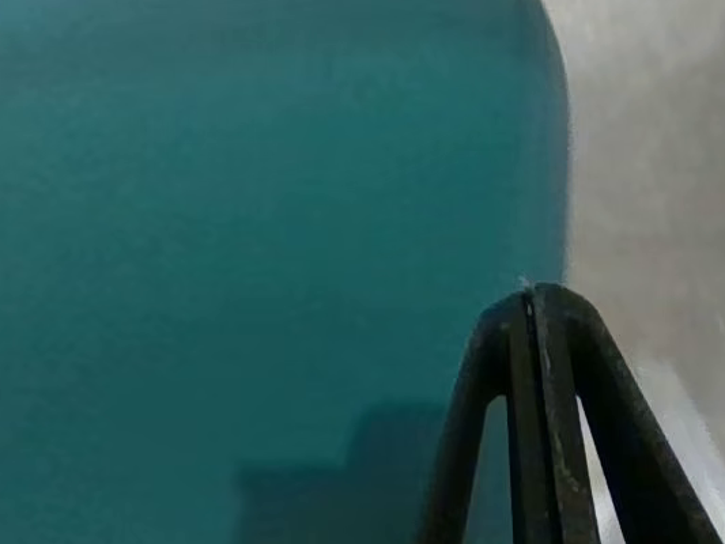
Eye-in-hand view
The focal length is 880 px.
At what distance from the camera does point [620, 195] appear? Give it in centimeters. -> The depth at point [620, 195] is 95.8 centimetres.
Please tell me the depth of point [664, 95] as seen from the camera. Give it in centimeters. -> From the viewpoint of this photo, point [664, 95] is 104.2 centimetres away.
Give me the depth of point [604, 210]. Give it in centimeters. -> The depth of point [604, 210] is 95.0 centimetres.
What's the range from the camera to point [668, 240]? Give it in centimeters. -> Point [668, 240] is at a depth of 90.4 centimetres.
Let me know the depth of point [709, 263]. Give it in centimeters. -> Point [709, 263] sits 87.3 centimetres from the camera.
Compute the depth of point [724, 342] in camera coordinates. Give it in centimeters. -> The depth of point [724, 342] is 80.7 centimetres.
